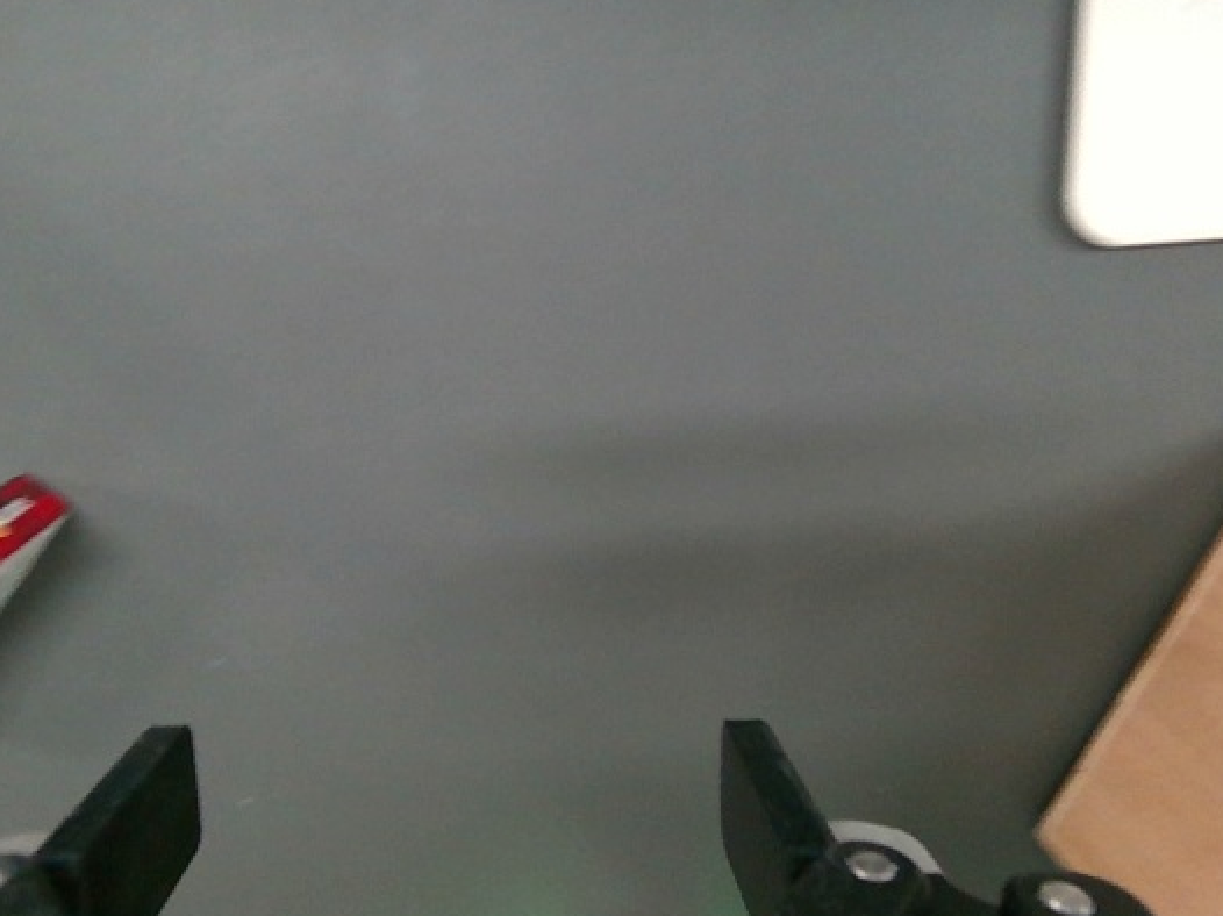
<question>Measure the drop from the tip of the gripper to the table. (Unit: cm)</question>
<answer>The drop is 42.4 centimeters.</answer>
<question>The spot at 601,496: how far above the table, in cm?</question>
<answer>It's 0.0 centimeters up.</answer>
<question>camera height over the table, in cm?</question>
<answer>It's 56.9 centimeters up.</answer>
